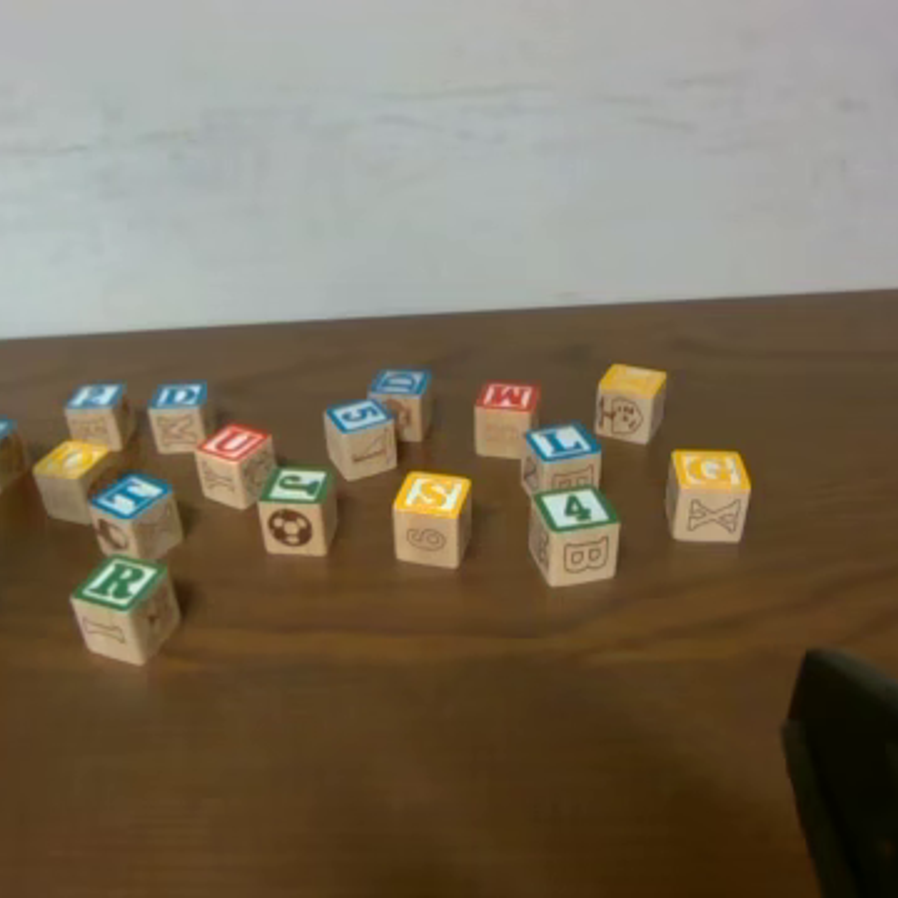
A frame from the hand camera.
If the arm swaps the places of the block located at (125, 602) and the cube located at (435, 495), which way does the block located at (125, 602) travel in the image, left or right?
(A) right
(B) left
(A) right
If the picture were gradually cropped from its right side, which of the cube located at (435, 495) or the block located at (125, 602) would survive longer?
(A) the block
(B) the cube
(A) the block
